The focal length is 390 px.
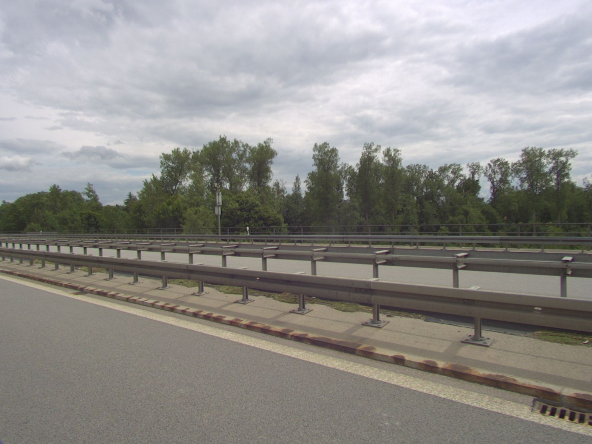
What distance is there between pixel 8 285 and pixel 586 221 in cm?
2052

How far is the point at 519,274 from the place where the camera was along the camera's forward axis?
843cm

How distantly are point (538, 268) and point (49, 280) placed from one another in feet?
38.9

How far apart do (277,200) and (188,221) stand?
18536 millimetres

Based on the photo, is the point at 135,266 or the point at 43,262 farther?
the point at 43,262

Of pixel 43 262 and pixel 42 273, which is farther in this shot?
pixel 43 262

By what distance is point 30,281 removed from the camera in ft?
36.7

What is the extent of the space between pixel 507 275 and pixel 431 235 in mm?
10676

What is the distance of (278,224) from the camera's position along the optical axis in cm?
7368

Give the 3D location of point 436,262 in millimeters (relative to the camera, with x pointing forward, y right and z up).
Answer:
(6515, 2297, -639)

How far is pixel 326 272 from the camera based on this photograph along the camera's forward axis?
9075 mm

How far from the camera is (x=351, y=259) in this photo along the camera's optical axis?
24.7ft

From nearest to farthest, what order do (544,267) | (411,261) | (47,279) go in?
(544,267) < (411,261) < (47,279)

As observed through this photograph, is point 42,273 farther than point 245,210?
No

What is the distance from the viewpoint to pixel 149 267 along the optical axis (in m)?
8.37

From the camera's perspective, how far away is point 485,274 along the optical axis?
879 cm

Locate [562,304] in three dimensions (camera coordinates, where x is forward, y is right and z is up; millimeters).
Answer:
(3878, 2562, -774)

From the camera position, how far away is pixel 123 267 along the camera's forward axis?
363 inches

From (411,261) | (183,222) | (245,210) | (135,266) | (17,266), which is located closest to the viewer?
(411,261)

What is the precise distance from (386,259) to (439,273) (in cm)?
289

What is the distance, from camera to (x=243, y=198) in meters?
74.9

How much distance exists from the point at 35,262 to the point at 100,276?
21.6 ft

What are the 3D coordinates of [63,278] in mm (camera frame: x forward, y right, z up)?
(10861, -6571, -1563)
